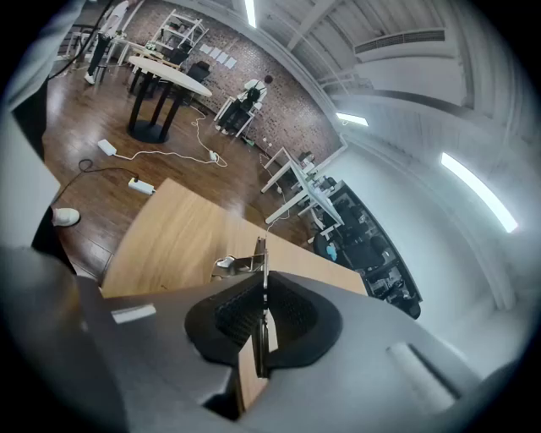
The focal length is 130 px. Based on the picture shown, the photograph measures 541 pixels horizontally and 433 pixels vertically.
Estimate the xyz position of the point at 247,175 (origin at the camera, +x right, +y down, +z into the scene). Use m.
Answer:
(-0.348, -0.633, 1.962)

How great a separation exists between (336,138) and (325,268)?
13.235ft

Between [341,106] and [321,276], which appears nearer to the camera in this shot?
[321,276]

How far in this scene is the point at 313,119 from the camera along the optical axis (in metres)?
2.81

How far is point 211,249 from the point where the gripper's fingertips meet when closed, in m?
0.08

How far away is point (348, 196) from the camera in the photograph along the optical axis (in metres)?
2.89

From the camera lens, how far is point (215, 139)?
1938 millimetres

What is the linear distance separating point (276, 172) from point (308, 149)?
1234 mm

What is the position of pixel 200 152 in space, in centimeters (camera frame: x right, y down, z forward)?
(-87.9, -80.6, 143.2)

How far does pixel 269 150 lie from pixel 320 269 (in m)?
3.69

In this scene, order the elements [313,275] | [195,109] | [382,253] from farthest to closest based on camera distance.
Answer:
[195,109], [382,253], [313,275]

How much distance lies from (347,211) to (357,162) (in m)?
1.36

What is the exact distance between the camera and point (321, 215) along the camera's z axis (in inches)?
120.40

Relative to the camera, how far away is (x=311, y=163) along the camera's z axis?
156.0cm

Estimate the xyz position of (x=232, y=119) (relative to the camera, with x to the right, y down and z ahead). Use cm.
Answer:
(-81.0, -209.1, 235.0)

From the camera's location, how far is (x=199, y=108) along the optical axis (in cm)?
227.9

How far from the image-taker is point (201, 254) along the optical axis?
142mm

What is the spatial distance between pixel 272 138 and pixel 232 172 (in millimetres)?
2207

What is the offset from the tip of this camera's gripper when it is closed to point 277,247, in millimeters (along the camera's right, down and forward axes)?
(25, 14, 154)

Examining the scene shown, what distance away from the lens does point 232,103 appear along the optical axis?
2.10 metres

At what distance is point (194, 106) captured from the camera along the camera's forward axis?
2187 millimetres

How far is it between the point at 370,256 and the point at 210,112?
4300 mm

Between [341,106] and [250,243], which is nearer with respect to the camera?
[250,243]

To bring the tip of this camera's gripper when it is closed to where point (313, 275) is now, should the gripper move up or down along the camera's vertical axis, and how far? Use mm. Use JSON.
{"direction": "down", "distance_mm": 96}

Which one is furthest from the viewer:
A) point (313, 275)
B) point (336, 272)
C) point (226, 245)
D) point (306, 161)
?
point (306, 161)

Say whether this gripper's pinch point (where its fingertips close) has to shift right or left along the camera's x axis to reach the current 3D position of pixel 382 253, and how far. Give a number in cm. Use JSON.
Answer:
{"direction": "right", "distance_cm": 115.8}
